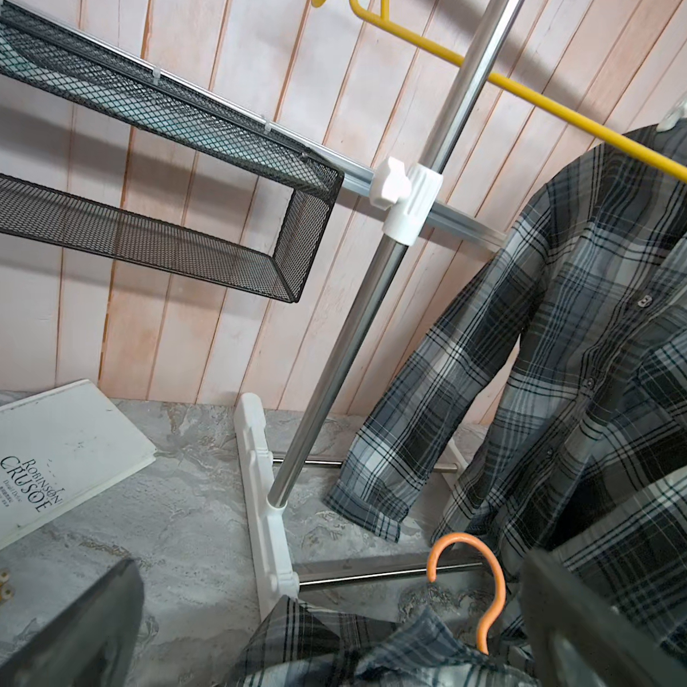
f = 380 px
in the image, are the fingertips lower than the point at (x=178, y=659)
no
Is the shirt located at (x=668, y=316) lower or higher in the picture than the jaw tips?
higher
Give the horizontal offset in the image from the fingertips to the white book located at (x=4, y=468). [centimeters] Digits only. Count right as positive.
-33.2
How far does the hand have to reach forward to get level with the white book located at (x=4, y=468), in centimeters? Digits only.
23.6
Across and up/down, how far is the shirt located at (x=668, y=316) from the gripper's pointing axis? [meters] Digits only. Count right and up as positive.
[+0.317, -0.047]
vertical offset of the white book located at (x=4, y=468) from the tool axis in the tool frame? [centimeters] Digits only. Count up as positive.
-18.7
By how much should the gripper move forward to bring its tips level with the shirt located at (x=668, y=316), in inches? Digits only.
10.8
